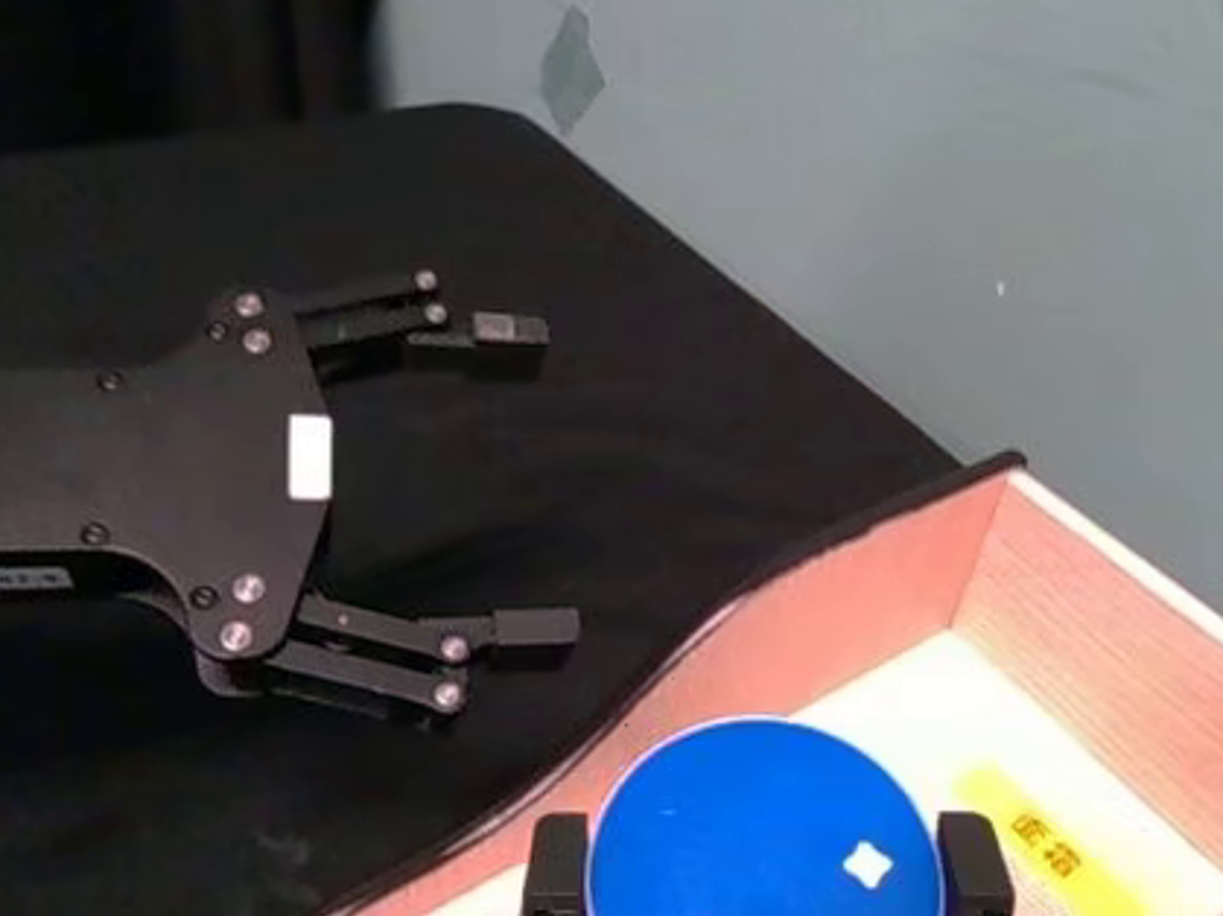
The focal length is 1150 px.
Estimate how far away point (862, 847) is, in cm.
15.4
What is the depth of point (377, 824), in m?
0.333
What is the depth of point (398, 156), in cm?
66.7
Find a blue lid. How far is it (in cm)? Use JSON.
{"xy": [763, 888], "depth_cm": 15.1}
